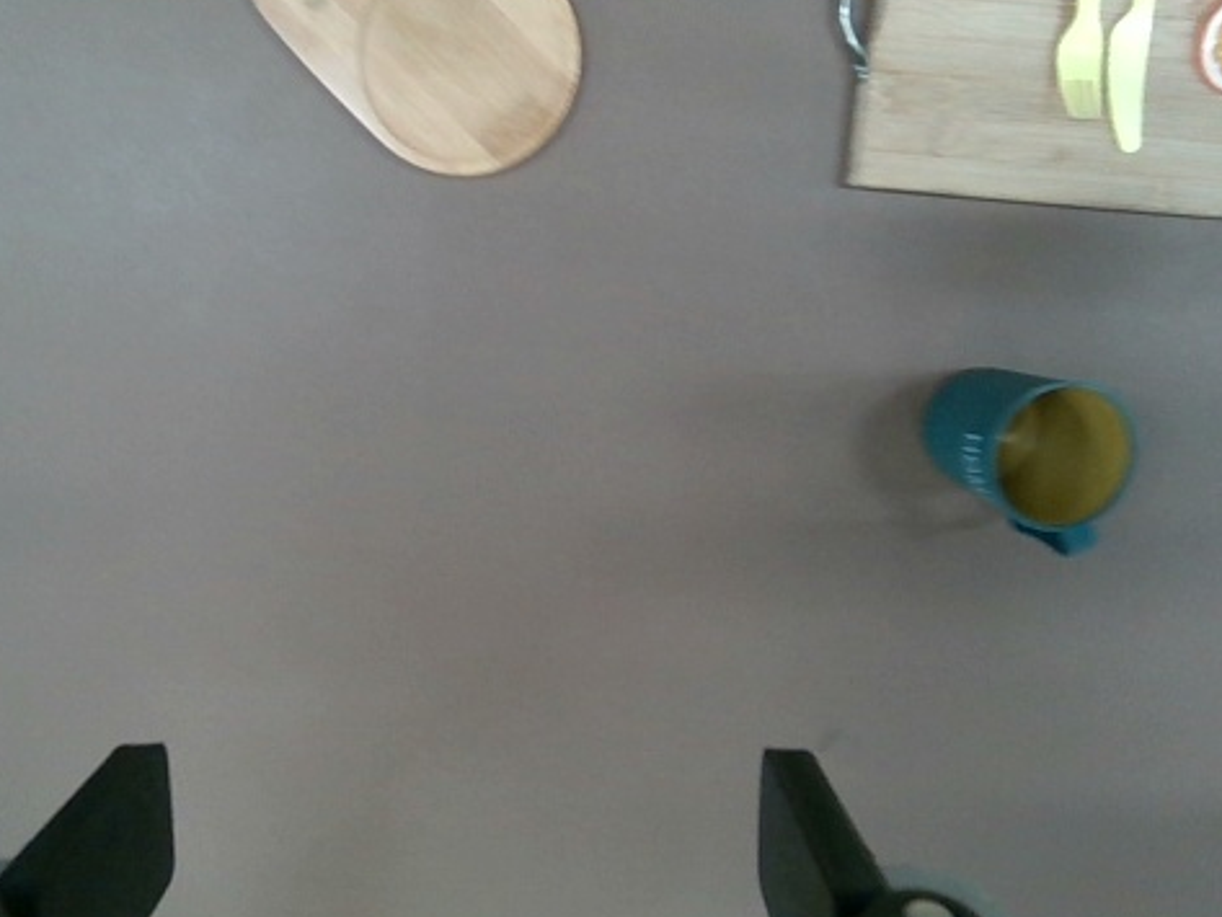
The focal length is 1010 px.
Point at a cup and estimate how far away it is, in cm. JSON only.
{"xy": [1032, 443], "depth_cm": 62.0}
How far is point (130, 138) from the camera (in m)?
0.596
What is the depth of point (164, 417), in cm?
62.3
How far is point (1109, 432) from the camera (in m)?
0.552
